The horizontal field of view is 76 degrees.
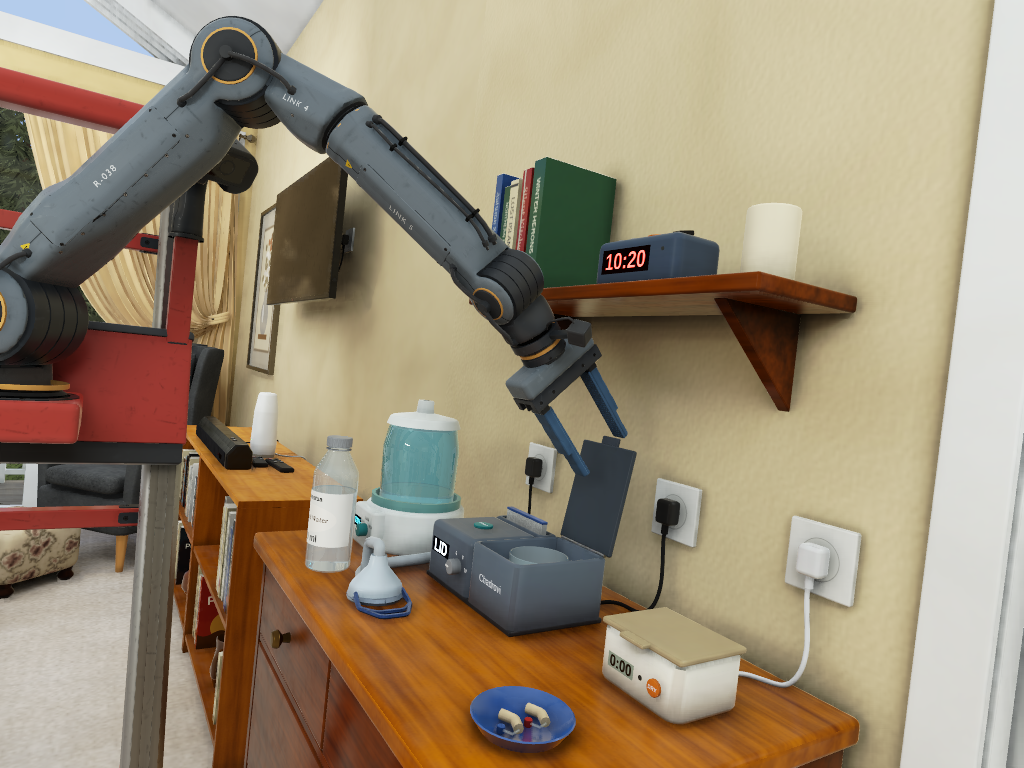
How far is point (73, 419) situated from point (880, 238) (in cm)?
97.7

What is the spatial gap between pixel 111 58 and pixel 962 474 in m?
4.495

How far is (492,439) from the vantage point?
4.675ft

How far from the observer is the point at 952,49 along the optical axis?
692mm

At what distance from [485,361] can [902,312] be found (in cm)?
90.5

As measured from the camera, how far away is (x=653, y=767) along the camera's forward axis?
574 mm

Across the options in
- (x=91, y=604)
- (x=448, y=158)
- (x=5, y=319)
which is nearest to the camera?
(x=5, y=319)

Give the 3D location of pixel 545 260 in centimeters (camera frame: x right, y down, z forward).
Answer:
(5.5, -20.1, 106.4)

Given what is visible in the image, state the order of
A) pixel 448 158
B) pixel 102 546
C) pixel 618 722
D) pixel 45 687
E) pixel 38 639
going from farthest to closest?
pixel 102 546
pixel 38 639
pixel 45 687
pixel 448 158
pixel 618 722

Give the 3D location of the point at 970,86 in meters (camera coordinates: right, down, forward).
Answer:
(0.473, -0.307, 0.674)

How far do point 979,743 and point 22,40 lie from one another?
15.393 feet

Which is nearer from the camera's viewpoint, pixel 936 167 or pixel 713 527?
pixel 936 167

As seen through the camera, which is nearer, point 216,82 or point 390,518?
point 216,82

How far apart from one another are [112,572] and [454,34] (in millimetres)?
2880

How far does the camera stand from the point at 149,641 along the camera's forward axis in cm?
94.5

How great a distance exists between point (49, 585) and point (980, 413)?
347.2 cm

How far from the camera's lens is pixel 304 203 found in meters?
2.391

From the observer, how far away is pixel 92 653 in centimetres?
233.4

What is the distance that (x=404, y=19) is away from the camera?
2077mm

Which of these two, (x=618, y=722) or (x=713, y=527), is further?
(x=713, y=527)

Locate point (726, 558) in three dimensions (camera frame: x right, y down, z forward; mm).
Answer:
(290, 236, 885)

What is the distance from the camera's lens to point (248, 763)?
113.0cm

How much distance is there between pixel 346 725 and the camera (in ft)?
2.456
